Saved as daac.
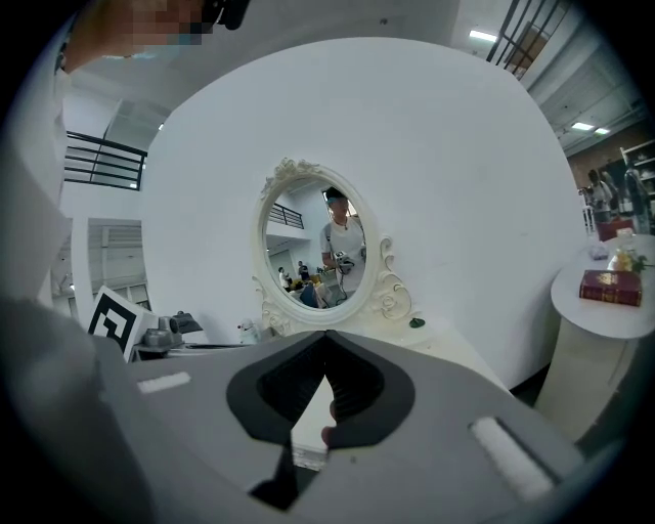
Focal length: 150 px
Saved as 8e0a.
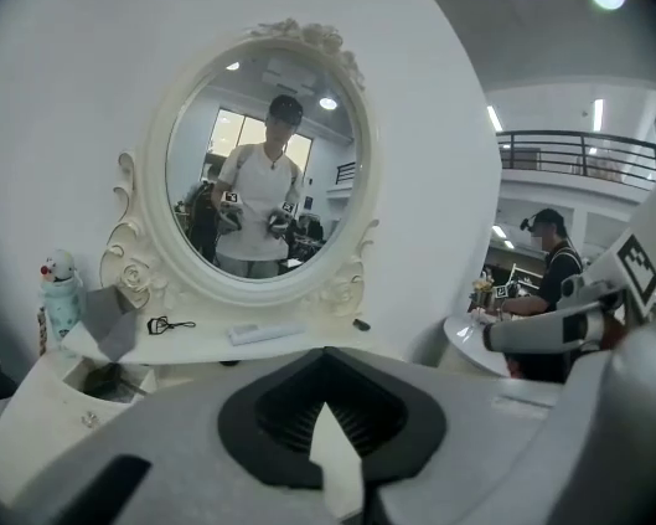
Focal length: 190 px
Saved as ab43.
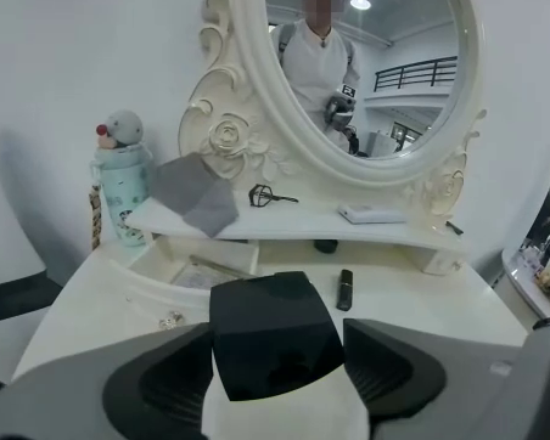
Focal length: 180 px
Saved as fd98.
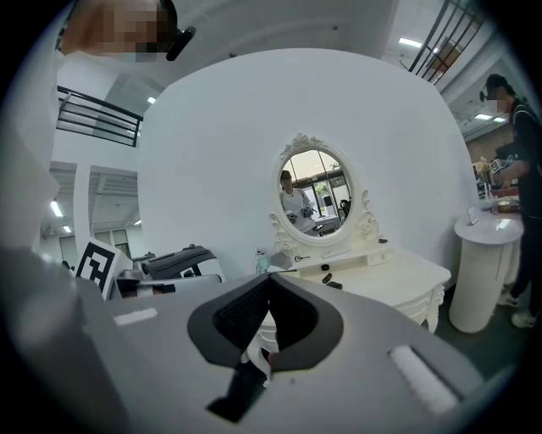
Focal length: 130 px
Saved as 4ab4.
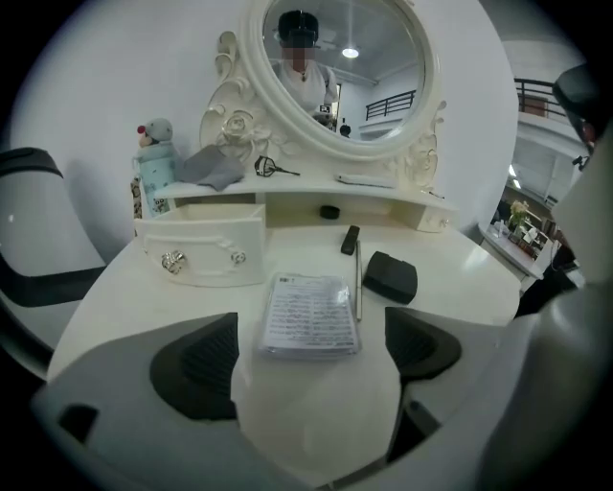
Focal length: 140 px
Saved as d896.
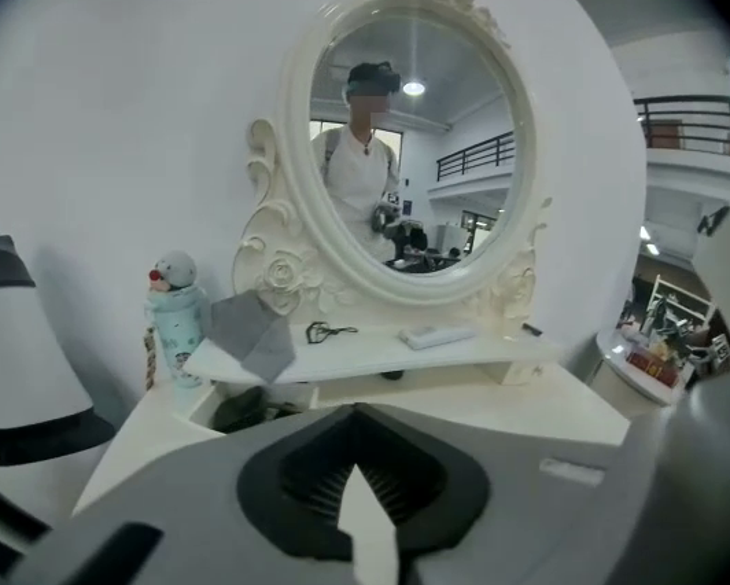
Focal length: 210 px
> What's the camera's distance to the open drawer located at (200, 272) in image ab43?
247 millimetres
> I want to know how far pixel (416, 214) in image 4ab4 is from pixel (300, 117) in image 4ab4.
372 millimetres
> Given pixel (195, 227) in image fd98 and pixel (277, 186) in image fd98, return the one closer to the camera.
Pixel (277, 186) in image fd98
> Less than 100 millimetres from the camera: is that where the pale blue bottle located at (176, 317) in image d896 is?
No
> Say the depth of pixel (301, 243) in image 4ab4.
244 millimetres
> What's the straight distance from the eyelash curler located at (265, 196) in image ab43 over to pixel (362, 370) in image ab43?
257 millimetres
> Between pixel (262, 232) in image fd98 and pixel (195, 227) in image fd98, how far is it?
657 millimetres
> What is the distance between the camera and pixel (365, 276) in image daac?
561 millimetres
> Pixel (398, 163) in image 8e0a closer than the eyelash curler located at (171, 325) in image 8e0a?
No
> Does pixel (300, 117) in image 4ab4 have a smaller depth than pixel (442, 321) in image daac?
Yes
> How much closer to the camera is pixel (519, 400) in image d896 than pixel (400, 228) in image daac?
169 millimetres
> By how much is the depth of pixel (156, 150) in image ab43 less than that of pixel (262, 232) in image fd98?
575 millimetres
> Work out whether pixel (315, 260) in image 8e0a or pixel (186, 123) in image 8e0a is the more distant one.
Pixel (315, 260) in image 8e0a
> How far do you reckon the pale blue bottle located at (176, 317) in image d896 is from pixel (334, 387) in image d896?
282 millimetres
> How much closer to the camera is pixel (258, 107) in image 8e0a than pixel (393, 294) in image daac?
195 millimetres
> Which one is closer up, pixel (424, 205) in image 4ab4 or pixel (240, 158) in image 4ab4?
Pixel (240, 158) in image 4ab4
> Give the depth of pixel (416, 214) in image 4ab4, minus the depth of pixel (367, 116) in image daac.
-167 millimetres
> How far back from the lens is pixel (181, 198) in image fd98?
1097 millimetres
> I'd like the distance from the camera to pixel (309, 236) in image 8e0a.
491 millimetres
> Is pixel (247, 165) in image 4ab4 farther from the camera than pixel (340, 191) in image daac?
No
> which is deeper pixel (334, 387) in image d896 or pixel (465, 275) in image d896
Pixel (465, 275) in image d896
